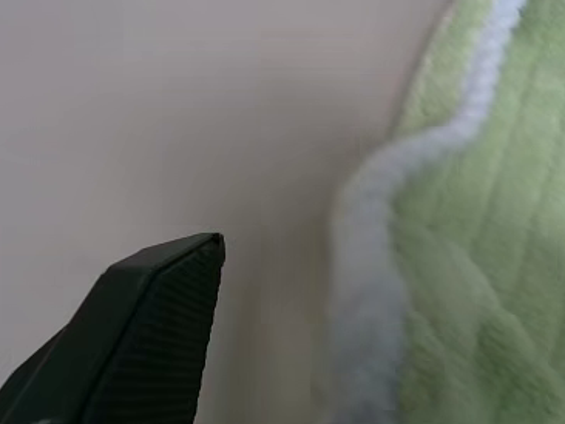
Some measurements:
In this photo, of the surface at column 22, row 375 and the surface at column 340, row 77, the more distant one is the surface at column 340, row 77.
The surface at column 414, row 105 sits 142 millimetres from the camera.
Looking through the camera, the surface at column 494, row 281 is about 120 millimetres away.
